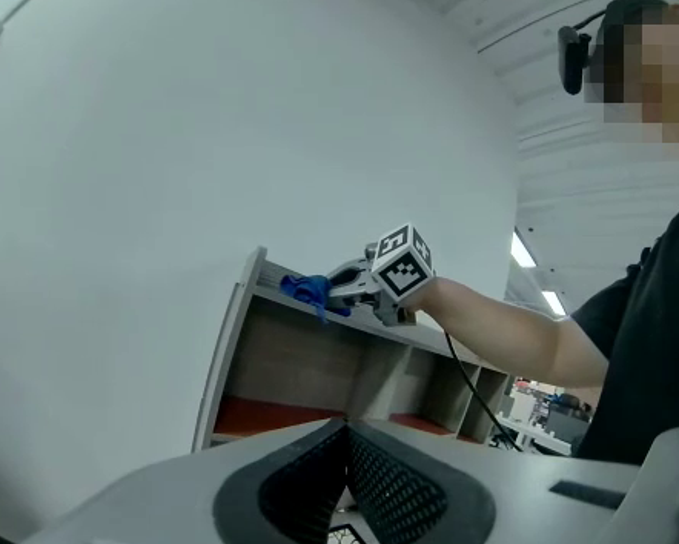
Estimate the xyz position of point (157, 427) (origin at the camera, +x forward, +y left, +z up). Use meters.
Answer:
(0.311, 0.349, -0.282)

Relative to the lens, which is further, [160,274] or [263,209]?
[263,209]

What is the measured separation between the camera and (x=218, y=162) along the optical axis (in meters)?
0.407

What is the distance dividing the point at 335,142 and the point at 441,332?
0.598 metres

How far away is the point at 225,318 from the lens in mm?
385

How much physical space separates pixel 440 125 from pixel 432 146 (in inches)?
5.08

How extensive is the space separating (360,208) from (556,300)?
422.9cm

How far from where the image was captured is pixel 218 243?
0.402 meters

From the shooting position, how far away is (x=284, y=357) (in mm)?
440

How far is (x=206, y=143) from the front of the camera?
1.299 ft

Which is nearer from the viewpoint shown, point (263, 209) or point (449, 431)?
point (263, 209)

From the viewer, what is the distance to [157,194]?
0.353 m

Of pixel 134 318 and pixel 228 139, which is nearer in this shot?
pixel 134 318

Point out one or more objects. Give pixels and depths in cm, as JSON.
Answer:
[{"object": "cloth", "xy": [308, 289], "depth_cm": 36.6}]

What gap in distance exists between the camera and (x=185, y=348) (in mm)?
358

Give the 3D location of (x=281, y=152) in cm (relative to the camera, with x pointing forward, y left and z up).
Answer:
(46.7, 12.0, 25.4)

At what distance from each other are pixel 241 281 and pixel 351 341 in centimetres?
28.6

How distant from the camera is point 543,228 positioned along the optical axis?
2211 mm
